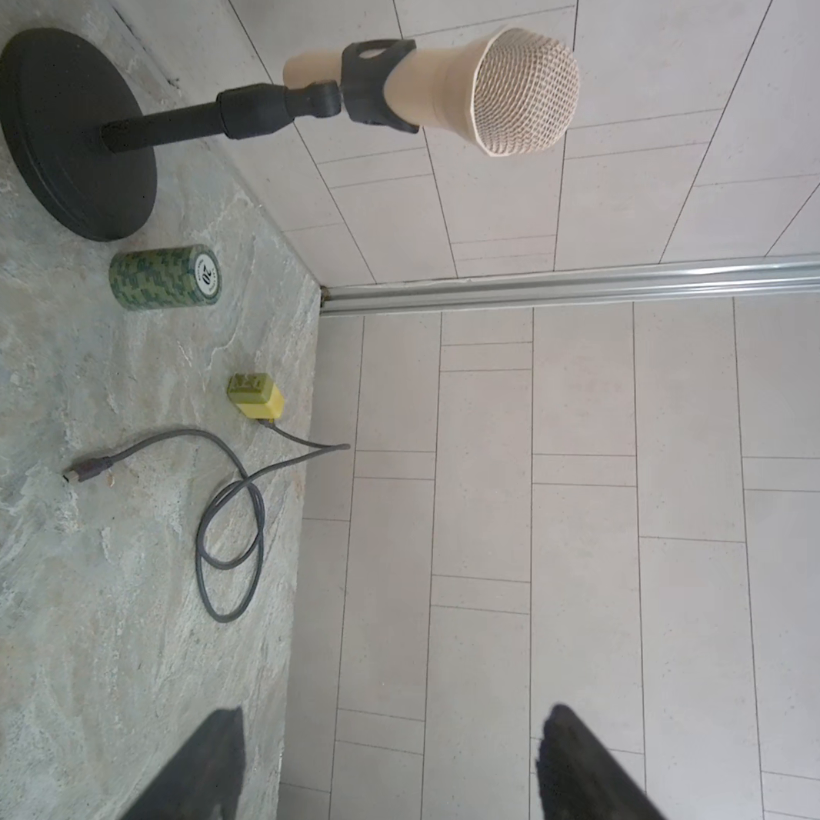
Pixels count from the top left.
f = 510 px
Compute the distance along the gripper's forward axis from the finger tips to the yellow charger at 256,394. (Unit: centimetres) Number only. 39.2
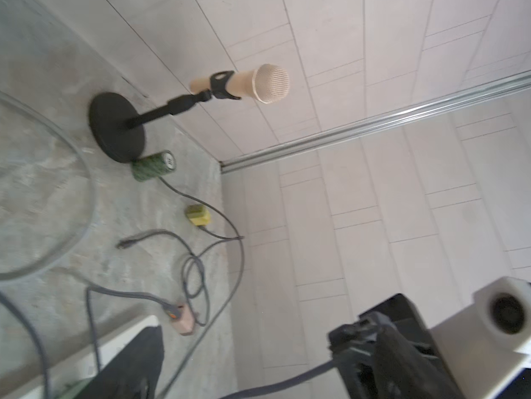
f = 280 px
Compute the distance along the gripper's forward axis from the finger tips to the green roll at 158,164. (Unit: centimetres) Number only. 37.6
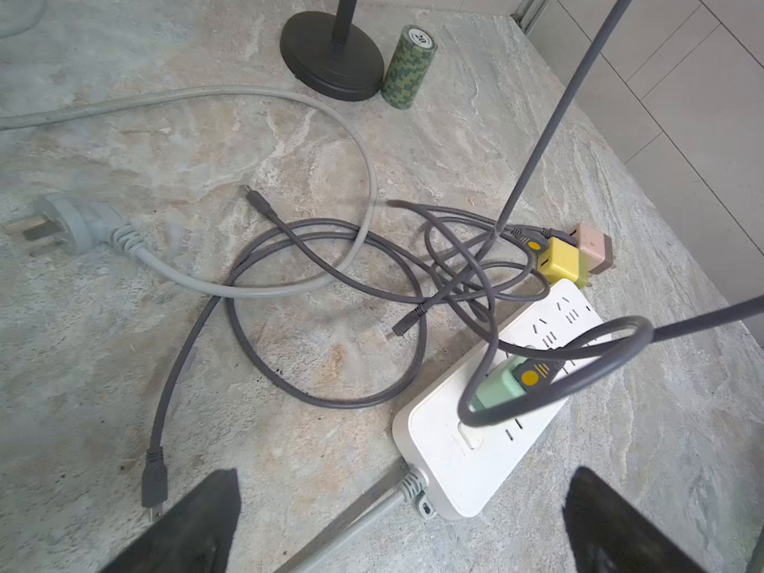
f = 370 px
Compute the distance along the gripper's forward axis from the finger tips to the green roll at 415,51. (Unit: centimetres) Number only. 35.3
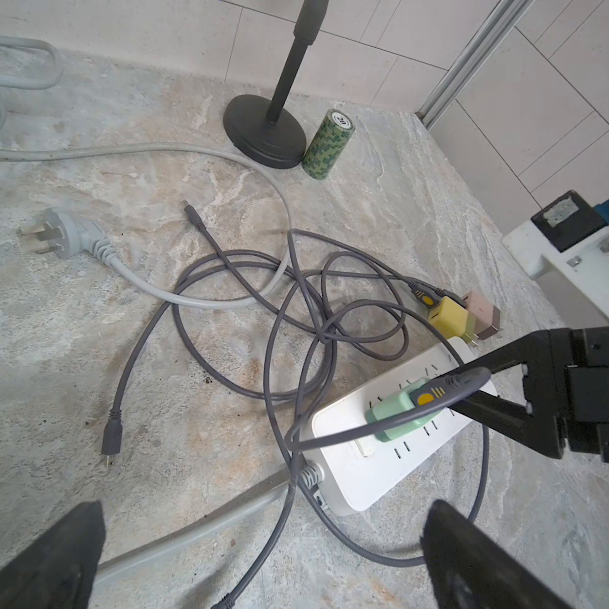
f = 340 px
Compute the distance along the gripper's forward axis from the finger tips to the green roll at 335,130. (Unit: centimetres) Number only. 38.6
